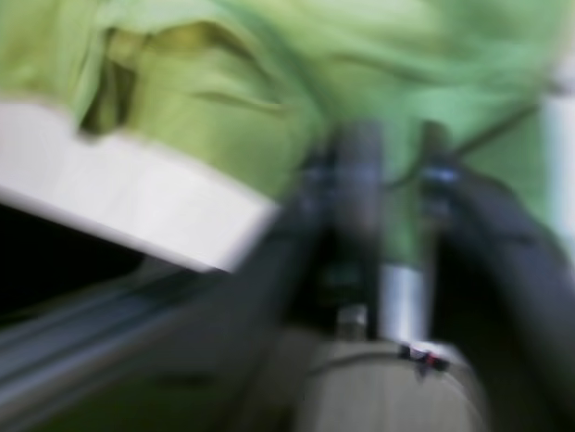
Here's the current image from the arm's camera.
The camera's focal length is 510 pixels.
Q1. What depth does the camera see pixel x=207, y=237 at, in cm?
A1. 28 cm

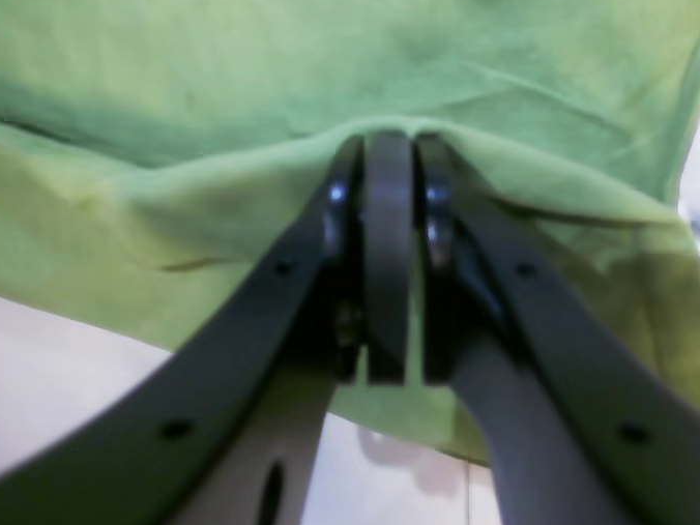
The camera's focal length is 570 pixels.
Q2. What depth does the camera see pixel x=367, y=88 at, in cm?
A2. 20 cm

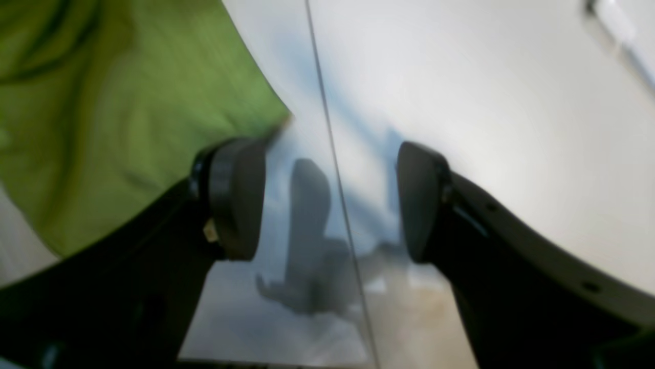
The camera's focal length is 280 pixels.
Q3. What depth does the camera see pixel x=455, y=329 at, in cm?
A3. 17 cm

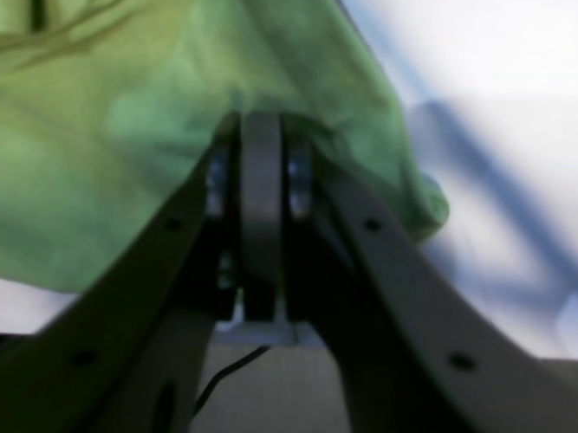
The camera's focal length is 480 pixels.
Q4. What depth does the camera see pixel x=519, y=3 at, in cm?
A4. 11 cm

